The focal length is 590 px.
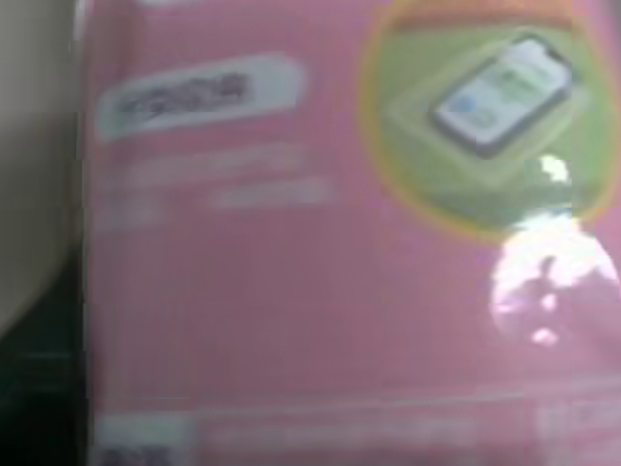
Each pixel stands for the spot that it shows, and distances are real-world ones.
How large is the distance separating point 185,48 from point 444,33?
0.027 m

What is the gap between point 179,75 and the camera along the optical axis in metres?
0.059

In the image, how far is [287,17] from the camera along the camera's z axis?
0.060 m

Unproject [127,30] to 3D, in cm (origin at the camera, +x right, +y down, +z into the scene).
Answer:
(-1.9, -2.2, 6.0)

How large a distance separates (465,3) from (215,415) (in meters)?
0.049

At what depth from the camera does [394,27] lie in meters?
0.060

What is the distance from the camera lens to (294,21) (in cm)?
6.0

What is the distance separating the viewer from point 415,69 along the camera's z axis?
0.060 meters

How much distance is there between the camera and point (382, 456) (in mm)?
58

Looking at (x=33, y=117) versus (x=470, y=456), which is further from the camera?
(x=33, y=117)

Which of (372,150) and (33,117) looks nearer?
(372,150)

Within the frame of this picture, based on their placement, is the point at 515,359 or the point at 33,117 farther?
the point at 33,117

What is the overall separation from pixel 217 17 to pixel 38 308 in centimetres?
3.8

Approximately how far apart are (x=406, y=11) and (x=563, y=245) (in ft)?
0.094

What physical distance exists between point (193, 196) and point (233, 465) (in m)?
0.026

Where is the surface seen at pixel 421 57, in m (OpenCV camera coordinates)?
(0.011, -0.018, 0.060)

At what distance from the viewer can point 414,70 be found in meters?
0.060

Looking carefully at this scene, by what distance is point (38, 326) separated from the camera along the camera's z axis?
0.065 meters

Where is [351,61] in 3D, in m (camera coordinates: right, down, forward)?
(0.004, -0.018, 0.060)

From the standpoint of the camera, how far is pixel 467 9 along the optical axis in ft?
0.197
